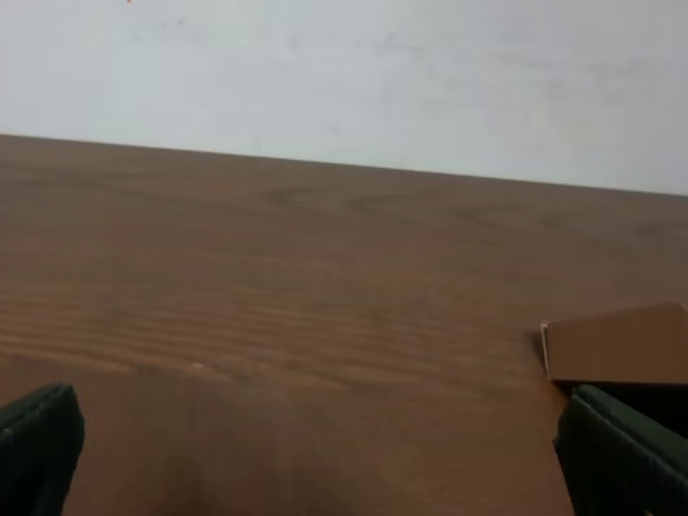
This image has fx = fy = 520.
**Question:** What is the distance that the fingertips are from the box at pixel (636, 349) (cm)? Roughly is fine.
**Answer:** Approximately 24 centimetres.

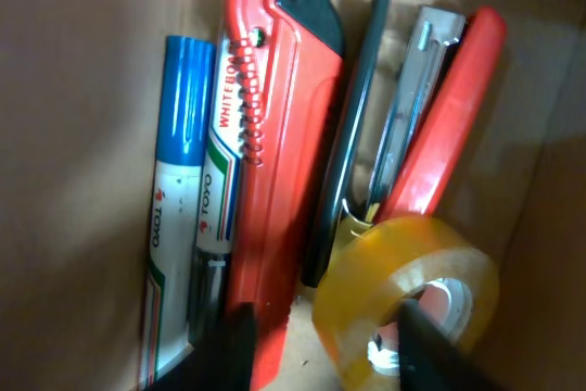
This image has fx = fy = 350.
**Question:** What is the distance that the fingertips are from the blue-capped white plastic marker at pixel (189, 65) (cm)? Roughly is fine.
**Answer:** Approximately 8 centimetres.

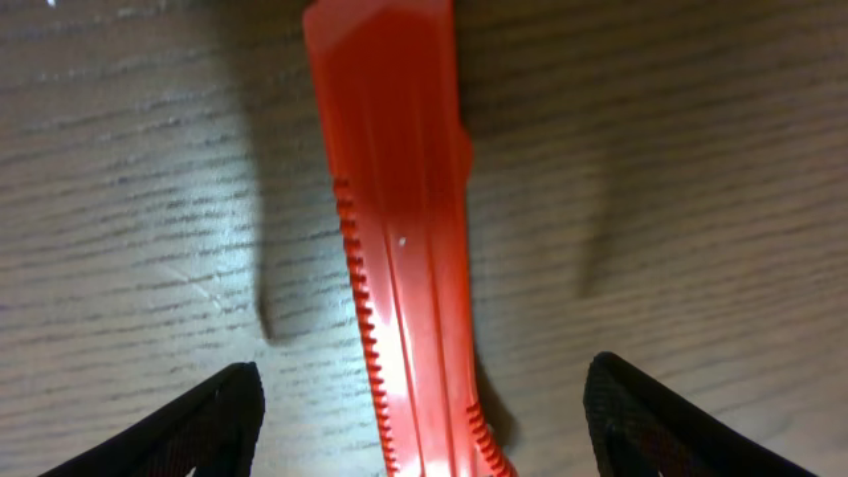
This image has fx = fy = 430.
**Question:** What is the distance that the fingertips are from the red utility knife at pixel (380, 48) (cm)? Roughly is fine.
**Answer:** Approximately 7 centimetres.

